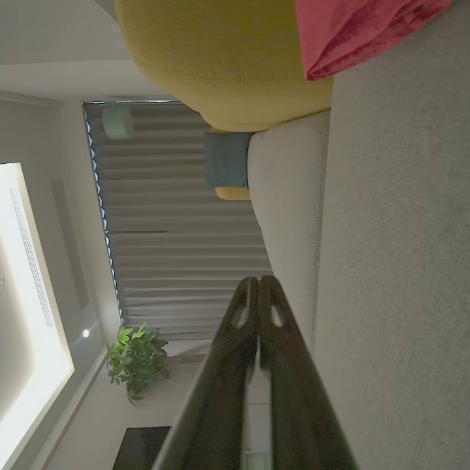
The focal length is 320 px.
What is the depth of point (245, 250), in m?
4.10
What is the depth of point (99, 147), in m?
3.55
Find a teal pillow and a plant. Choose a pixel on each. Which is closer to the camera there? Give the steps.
Teal pillow: at (231, 155), depth ~ 273.0 cm
Plant: at (135, 353), depth ~ 349.4 cm
Depths: 273.0 < 349.4
Closer to the camera: teal pillow
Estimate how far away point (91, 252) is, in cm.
395.9
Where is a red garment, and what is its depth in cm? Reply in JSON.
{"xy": [350, 28], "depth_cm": 17.1}
